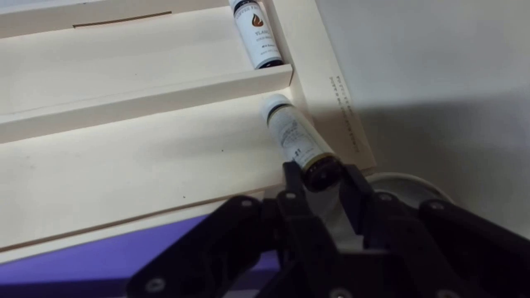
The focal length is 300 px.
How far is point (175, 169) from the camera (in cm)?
22.7
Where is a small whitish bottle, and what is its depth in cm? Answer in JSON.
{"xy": [298, 134], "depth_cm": 18.3}
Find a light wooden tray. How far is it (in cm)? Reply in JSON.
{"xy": [327, 54], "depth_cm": 23.9}
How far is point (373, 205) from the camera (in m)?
0.124
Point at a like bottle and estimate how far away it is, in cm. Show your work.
Position in the image: (257, 34)
Edge pixels: (241, 38), (269, 26)
Size in the image = √((269 − 241)² + (38 − 26)²) = 30 px
Real size ≈ 2.5 cm
Depth = focal length × real size ÷ size in the image = 300 × 2.5 ÷ 30 = 25.0 cm
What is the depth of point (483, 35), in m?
0.299
